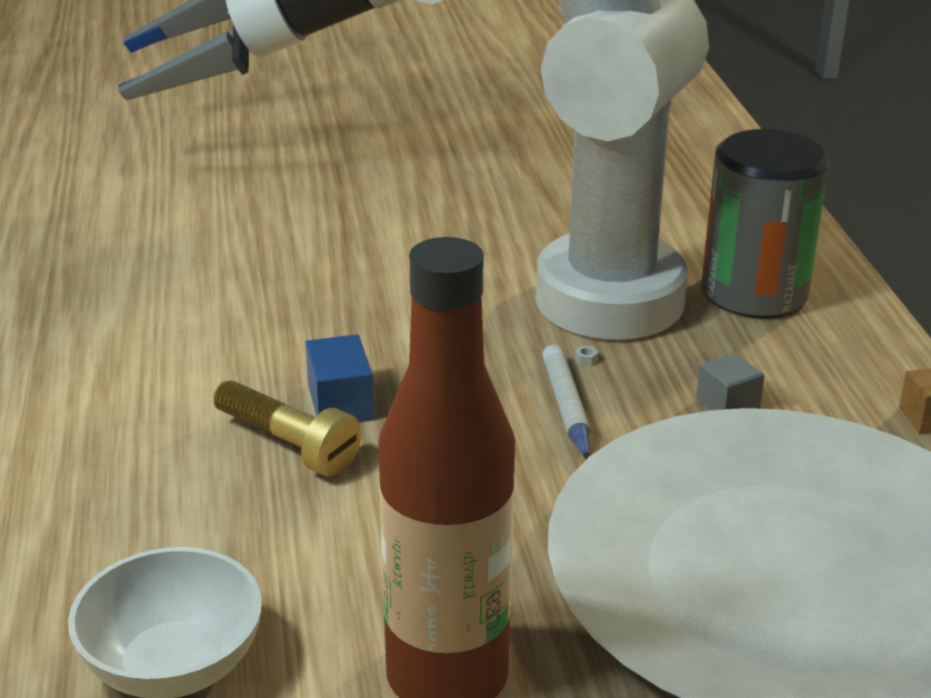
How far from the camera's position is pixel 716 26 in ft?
11.016

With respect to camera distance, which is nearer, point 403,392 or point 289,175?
point 403,392

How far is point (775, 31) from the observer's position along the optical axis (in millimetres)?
3335

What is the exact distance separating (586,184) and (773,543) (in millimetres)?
271

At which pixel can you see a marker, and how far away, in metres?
(567,398), 0.887 metres

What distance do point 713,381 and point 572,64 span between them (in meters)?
0.210

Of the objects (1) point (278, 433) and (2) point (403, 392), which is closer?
(2) point (403, 392)

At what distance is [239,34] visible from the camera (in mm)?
1070

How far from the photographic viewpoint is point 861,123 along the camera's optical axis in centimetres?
290.7

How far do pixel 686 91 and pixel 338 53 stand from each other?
0.334m

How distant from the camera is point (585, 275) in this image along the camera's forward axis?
969 mm

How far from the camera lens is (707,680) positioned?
0.691m

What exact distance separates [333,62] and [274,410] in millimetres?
608

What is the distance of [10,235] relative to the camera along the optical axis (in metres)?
1.087

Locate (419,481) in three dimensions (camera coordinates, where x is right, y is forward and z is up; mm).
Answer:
(-19, 618, -56)

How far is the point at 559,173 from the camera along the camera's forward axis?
46.49 inches

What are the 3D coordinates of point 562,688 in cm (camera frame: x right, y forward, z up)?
(4.7, 70.5, -16.3)

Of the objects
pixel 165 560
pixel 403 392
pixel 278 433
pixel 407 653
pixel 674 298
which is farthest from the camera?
pixel 674 298

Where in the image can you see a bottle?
(446,492)
